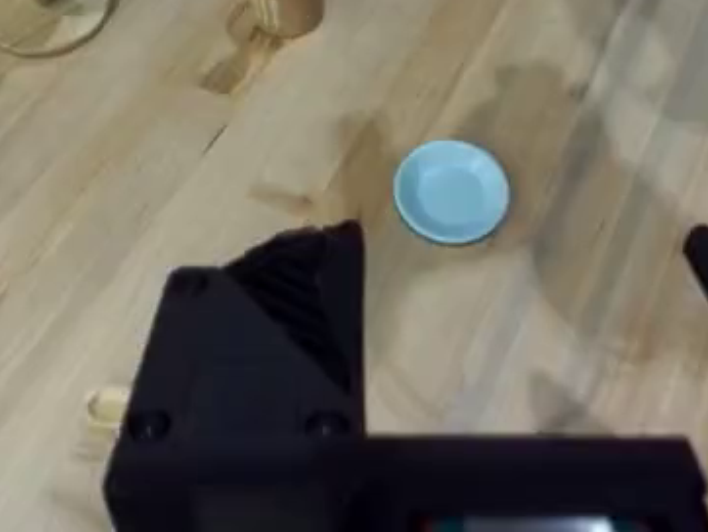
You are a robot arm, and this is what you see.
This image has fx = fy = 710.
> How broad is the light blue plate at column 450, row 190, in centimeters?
8
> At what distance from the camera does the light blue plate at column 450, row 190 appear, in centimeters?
50
